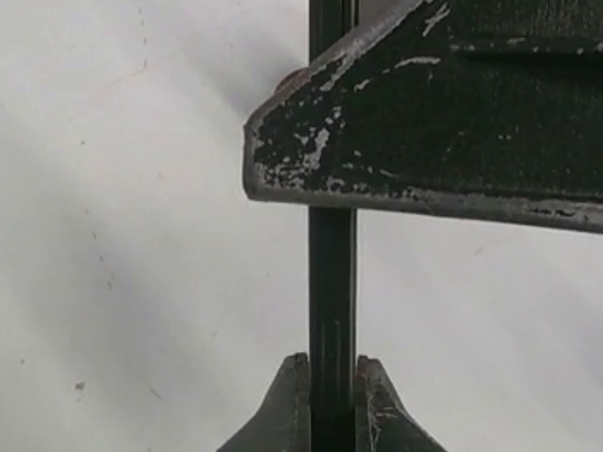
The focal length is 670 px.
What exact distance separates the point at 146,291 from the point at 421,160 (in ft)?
0.963

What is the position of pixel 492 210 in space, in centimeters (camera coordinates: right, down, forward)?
(2.8, -0.2, 9.8)

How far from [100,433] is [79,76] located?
221mm

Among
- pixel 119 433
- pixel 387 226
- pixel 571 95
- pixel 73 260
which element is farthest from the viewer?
pixel 387 226

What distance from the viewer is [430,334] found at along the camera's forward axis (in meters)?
0.412

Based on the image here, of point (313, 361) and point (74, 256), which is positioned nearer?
point (313, 361)

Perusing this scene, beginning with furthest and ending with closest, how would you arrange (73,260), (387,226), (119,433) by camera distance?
(387,226), (73,260), (119,433)

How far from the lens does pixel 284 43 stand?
49.6 centimetres

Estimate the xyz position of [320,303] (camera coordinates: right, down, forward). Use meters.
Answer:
(0.003, 0.013, 0.109)

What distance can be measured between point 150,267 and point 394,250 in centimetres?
15.5

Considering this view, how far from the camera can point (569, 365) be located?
43.3cm

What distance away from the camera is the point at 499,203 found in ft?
0.320

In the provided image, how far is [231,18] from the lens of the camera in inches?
19.40

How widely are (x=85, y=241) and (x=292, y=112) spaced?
0.297m

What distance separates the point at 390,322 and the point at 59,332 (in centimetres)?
18.9

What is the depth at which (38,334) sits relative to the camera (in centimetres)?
34.3

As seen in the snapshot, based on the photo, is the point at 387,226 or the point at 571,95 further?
the point at 387,226

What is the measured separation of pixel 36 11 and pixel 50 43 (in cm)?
2.7

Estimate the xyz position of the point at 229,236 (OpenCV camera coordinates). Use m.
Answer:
(-0.042, 0.007, 0.404)

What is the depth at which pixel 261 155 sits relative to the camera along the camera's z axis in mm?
105

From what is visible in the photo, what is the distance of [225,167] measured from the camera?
428 millimetres

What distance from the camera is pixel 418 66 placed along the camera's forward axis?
0.099m

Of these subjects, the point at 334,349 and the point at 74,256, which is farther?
the point at 74,256
